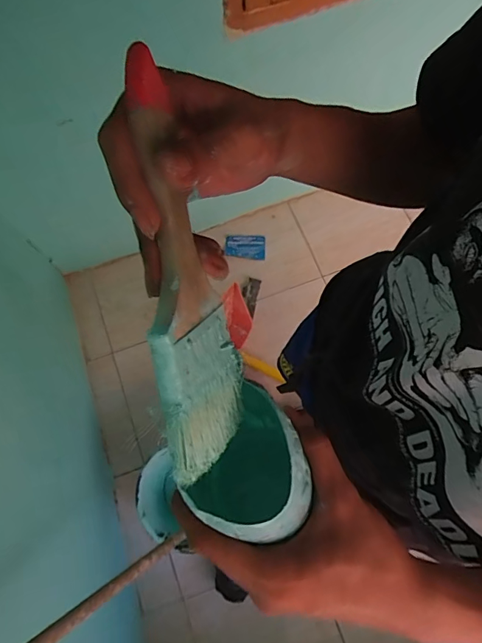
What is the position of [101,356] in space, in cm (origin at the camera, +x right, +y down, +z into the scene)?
(-51.1, 12.8, 153.6)

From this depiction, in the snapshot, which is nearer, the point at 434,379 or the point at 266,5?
the point at 434,379

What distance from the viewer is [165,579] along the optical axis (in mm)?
1193

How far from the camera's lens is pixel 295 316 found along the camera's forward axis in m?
1.542

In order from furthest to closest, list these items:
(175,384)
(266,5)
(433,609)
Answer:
(266,5)
(433,609)
(175,384)

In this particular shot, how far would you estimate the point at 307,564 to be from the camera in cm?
22.5

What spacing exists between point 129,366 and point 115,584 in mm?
859

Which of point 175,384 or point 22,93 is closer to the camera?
point 175,384

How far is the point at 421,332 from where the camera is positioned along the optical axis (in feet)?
0.893

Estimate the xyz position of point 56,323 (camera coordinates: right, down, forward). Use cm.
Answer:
(-67.6, 0.6, 154.2)

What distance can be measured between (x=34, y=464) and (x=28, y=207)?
79.4 cm

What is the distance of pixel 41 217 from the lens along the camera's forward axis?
52.69 inches

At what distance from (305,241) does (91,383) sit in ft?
3.169

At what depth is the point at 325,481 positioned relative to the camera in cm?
24.6

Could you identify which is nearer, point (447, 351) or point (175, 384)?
point (175, 384)

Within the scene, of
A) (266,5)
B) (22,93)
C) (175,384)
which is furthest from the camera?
(22,93)

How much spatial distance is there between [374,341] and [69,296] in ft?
4.690

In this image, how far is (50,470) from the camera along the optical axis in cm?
131.3

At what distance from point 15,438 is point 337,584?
4.453 ft

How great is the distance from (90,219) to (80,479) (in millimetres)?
863

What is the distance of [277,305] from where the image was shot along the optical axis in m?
1.530

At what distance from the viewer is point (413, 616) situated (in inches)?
9.00

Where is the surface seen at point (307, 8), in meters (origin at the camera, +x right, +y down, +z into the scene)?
(0.143, -0.676, 0.907)
